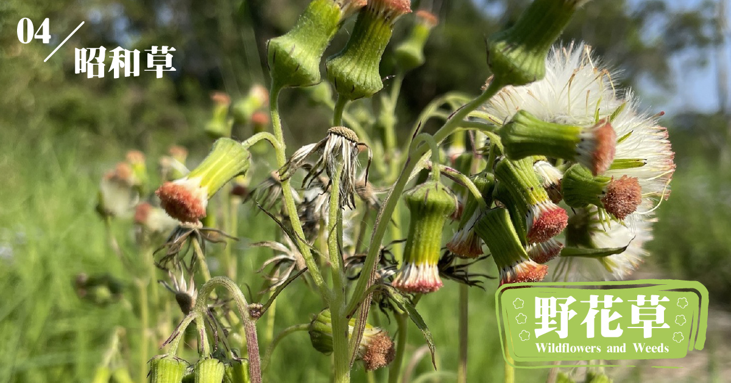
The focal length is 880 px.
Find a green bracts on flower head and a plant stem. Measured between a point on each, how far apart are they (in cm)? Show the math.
Green bracts on flower head: at (424, 236), depth ≈ 10.9 cm
Plant stem: at (397, 193), depth ≈ 10.7 cm
Difference in the image plane ≈ 0.6 cm
Depth difference = 10.9 - 10.7 = 0.2 cm
Straight-line distance = √(difference in the image plane² + depth difference²) = √(0.6² + 0.2²) = 0.6 cm
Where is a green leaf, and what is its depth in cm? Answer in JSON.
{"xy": [413, 316], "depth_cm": 11.0}
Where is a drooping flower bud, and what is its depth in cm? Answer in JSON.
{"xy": [560, 141], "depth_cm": 10.3}
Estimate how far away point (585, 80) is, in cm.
12.6
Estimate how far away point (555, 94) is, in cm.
12.6
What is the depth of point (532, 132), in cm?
10.1
